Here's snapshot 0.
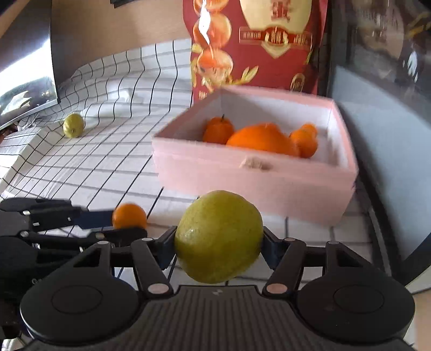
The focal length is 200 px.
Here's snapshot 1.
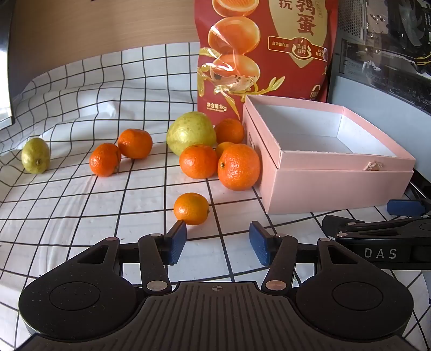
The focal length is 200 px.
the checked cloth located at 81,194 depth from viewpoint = 20.4 cm
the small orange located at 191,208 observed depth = 16.2 cm
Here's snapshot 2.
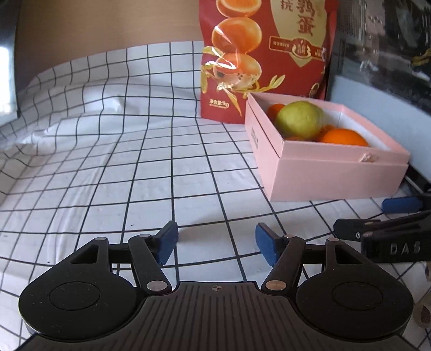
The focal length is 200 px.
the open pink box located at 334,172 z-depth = 17.7 cm
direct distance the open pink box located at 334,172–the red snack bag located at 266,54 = 23.5 cm
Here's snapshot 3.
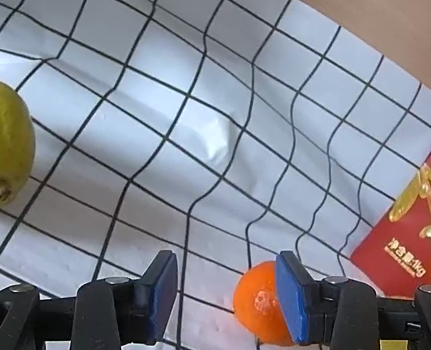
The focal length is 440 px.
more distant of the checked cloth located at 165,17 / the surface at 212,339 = the checked cloth located at 165,17
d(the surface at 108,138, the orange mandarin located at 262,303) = 13.7 cm
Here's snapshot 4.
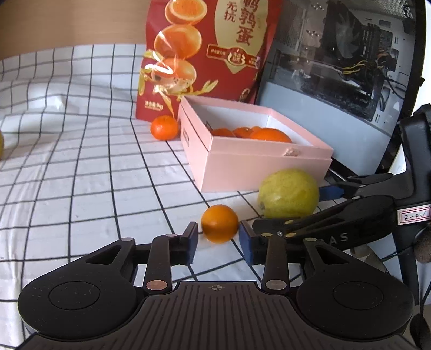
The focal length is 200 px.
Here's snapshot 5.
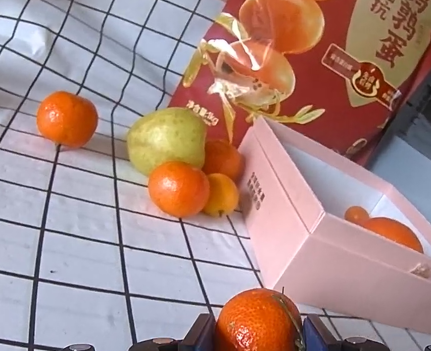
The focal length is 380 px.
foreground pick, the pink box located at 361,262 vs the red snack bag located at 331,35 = the pink box
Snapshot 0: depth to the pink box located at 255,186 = 17.8 cm
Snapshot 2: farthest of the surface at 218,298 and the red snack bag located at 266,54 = the red snack bag located at 266,54
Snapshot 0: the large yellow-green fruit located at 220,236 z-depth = 9.2 cm
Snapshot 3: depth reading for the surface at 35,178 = 24.3 cm
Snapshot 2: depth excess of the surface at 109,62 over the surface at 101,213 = 15.9 cm
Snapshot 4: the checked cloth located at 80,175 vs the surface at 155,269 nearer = the surface at 155,269
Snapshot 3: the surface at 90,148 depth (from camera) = 26.5 cm
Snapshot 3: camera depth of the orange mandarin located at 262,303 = 21.2 cm
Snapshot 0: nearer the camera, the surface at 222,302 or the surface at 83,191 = the surface at 222,302
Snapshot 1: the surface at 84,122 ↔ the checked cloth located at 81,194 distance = 17.3 cm
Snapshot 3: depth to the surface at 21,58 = 25.7 cm
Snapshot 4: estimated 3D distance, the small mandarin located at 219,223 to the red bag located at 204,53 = 31.7 cm
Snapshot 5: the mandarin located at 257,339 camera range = 12.6 cm
